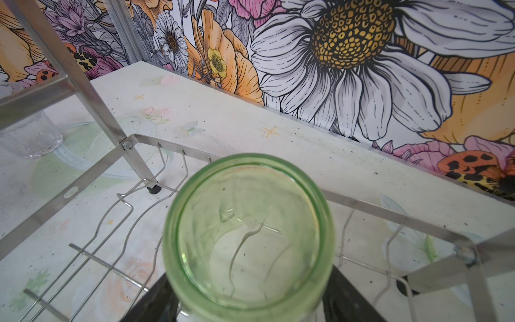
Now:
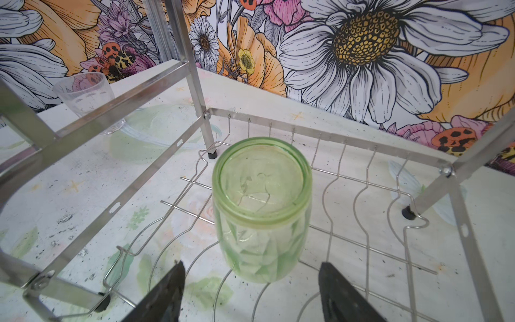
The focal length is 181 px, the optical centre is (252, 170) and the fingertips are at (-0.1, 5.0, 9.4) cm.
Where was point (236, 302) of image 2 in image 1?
out of view
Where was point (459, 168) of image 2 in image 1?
[488, 259]
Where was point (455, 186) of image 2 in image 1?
[479, 282]
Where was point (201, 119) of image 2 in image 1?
[118, 149]
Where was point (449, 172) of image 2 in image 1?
[471, 259]
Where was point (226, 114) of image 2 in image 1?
[154, 143]
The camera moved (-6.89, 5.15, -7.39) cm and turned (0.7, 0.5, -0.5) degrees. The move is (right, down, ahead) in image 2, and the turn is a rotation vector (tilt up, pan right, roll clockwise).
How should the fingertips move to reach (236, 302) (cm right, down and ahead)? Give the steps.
In image 1: out of view, so can't triangulate
Depth ≈ 19.1 cm
Right of the camera ≈ -1.7 cm
Down from the camera ≈ 13.0 cm
Offset = (right, down, depth) - fingertips = (-1.7, 13.0, 19.1) - (-0.1, 5.0, 9.4) = (-1.6, 8.0, 9.7) cm
If I closed now, would that point be between the fingertips? no
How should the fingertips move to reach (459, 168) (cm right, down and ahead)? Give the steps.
In image 1: (488, 259)
Lens distortion: small
Without the rotation = (488, 259) rotated by (-0.7, -0.5, 0.5) degrees = (484, 263)
Shift in y = 263 - 168 = 95 px
Pixels from centre = 263 - 170 = 93 px
Depth = (focal length * move down - pixels from centre * move ahead) / shift = (181 * 5.15 - 93 * (-7.39)) / 95 = (932.15 - (-687.27)) / 95 = 1619.42 / 95 = 17.0 cm
Right of the camera = (x - centre x) * depth / focal length = (459 - 252) * 17.0 / 181 = 19.4 cm
Down from the camera = (y - centre y) * depth / focal length = (168 - 170) * 17.0 / 181 = -0.2 cm
Offset = (right, down, depth) - fingertips = (19.4, -0.2, 17.0) - (-0.1, 5.0, 9.4) = (19.5, -5.2, 7.6) cm
If I closed now, would that point be between the fingertips? no
